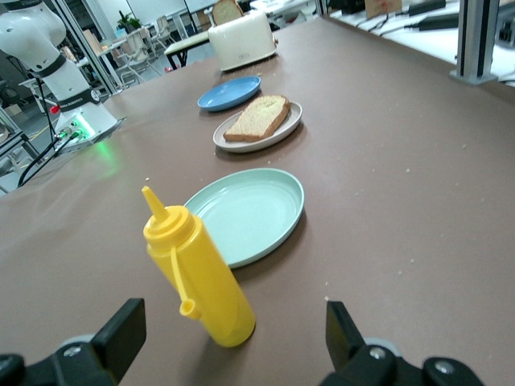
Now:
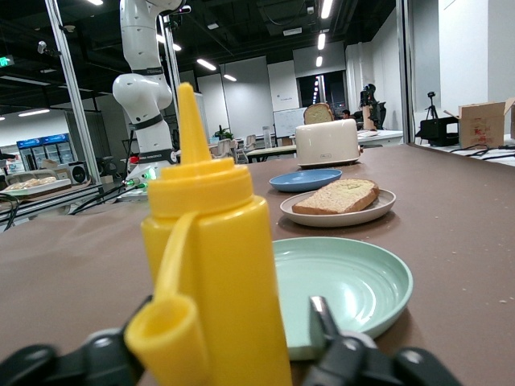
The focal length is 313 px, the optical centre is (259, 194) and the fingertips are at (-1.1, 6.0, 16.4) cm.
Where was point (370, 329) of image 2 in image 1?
[282, 236]
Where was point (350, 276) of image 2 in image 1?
[270, 195]
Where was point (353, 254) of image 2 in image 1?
[271, 179]
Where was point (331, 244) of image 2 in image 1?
[254, 175]
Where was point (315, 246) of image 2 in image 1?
[243, 179]
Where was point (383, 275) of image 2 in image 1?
[290, 192]
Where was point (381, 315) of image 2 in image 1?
[288, 223]
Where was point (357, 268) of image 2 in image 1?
[275, 188]
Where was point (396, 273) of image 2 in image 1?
[297, 190]
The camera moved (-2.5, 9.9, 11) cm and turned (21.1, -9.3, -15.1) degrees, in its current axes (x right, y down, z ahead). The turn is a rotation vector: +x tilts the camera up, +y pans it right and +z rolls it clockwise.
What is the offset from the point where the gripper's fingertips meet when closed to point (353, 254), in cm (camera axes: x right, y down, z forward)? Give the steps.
Match in image 1: (271, 179)
Lens distortion: small
Without the rotation = (271, 179) rotated by (-21.1, 9.3, 15.1) degrees = (312, 309)
Parallax in y = 309 - 254 = 55 px
Pixels from centre = 309 - 194 = 115 px
Depth = (focal length * move down - pixels from centre * move ahead) / parallax = (313 * 9.9 - 115 * 11) / 55 = (3098.7 - 1265) / 55 = 1833.7 / 55 = 33.3 cm
Right of the camera = (x - centre x) * depth / focal length = (353 - 259) * 33.3 / 313 = 10.0 cm
Down from the camera = (y - centre y) * depth / focal length = (254 - 194) * 33.3 / 313 = 6.4 cm
From the fingertips = (right, down, depth) - fingertips = (10.0, 6.4, 33.3) - (-1.1, 6.0, 16.4) = (11.1, 0.4, 16.9) cm
Between the fingers? no
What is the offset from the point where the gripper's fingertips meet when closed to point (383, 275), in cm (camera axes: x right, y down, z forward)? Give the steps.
Match in image 1: (290, 192)
Lens distortion: small
Without the rotation = (290, 192) rotated by (-21.1, 9.3, 15.1) degrees = (330, 330)
Parallax in y = 330 - 275 = 55 px
Pixels from centre = 330 - 194 = 136 px
Depth = (focal length * move down - pixels from centre * move ahead) / parallax = (313 * 9.9 - 136 * 11) / 55 = (3098.7 - 1496) / 55 = 1602.7 / 55 = 29.1 cm
Right of the camera = (x - centre x) * depth / focal length = (383 - 259) * 29.1 / 313 = 11.5 cm
Down from the camera = (y - centre y) * depth / focal length = (275 - 194) * 29.1 / 313 = 7.5 cm
From the fingertips = (right, down, depth) - fingertips = (11.5, 7.5, 29.1) - (-1.1, 6.0, 16.4) = (12.6, 1.5, 12.7) cm
Between the fingers? no
